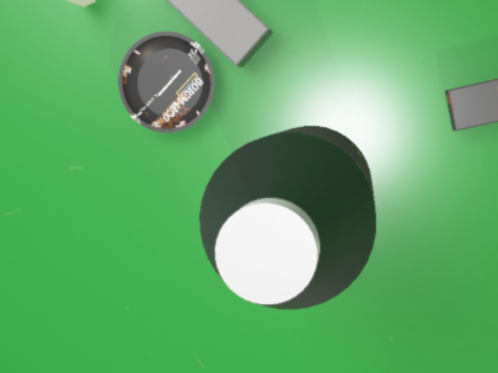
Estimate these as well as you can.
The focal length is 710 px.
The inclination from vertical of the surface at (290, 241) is 90 deg.
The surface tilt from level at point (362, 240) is 62 deg.
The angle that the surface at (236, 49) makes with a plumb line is 90 deg.
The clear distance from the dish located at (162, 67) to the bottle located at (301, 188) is 4 cm.
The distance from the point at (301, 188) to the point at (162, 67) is 19 cm.
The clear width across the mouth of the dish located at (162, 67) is 5 cm.
